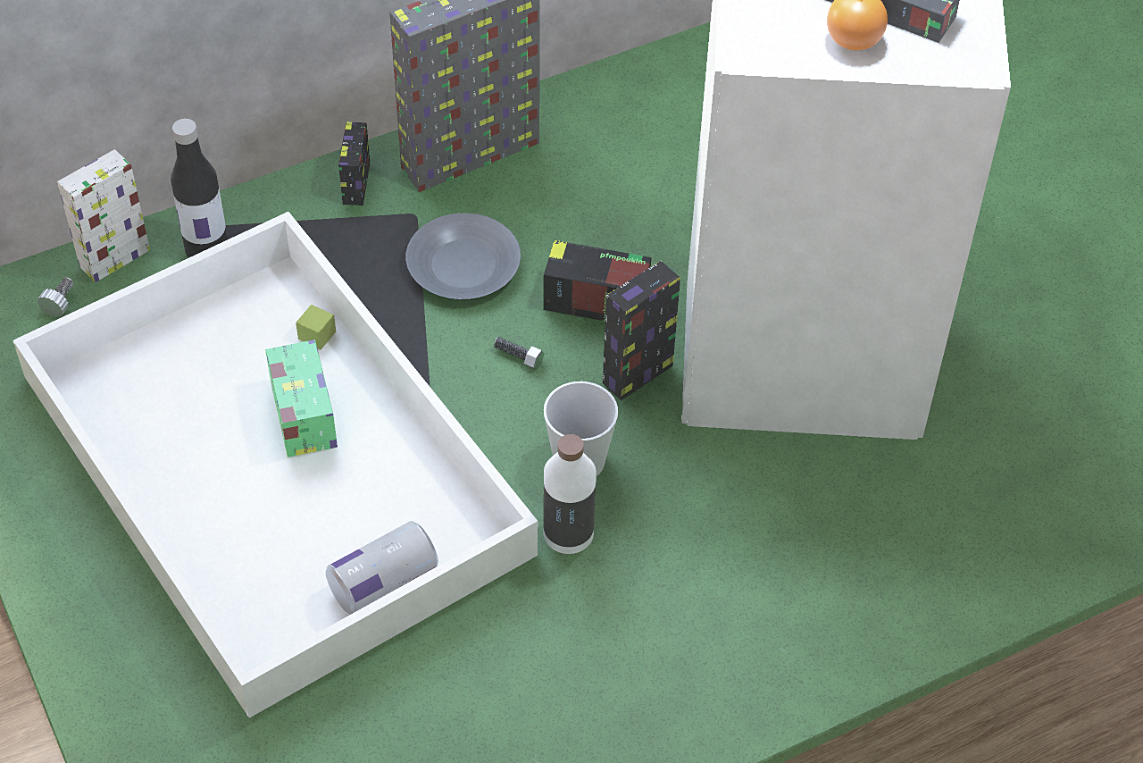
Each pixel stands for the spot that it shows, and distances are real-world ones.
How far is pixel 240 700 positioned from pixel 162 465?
1.202 feet

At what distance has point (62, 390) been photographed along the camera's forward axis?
8.716 feet

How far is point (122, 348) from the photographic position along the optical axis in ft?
8.860

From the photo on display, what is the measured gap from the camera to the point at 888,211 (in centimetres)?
230.3

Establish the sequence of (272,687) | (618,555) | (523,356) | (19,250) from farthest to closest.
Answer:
(19,250)
(523,356)
(618,555)
(272,687)

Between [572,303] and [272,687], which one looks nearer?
[272,687]

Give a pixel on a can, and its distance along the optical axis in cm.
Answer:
(381, 566), 242.6 cm

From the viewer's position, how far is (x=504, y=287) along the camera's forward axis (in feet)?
9.121

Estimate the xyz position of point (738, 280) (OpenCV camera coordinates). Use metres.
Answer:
(0.195, -0.119, 2.411)

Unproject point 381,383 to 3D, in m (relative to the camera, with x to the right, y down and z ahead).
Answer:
(-0.246, 0.003, 2.671)

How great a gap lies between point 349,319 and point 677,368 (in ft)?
1.424

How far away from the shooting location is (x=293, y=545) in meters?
2.516

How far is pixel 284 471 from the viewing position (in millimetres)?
2584

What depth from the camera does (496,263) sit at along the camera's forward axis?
9.185 ft

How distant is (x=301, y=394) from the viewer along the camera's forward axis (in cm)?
256.9

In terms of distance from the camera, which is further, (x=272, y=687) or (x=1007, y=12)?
(x=1007, y=12)

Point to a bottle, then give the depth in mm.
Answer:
(569, 497), 2423 mm

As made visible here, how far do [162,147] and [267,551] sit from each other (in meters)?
0.779

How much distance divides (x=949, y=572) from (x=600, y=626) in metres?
0.434
